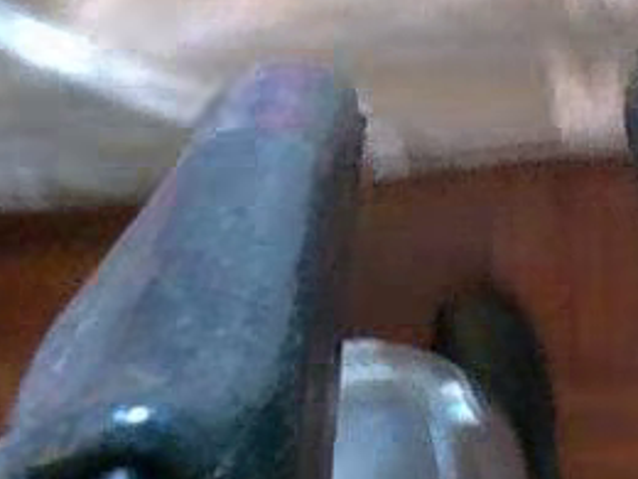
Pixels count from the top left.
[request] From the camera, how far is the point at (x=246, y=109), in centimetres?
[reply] 8.0 centimetres
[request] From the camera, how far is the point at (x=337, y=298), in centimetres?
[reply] 7.4 centimetres
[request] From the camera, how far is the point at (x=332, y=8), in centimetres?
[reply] 29.0 centimetres
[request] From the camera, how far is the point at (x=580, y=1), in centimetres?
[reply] 28.2 centimetres
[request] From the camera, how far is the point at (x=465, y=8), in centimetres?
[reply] 28.9 centimetres
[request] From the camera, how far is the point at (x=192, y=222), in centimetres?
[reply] 6.7 centimetres
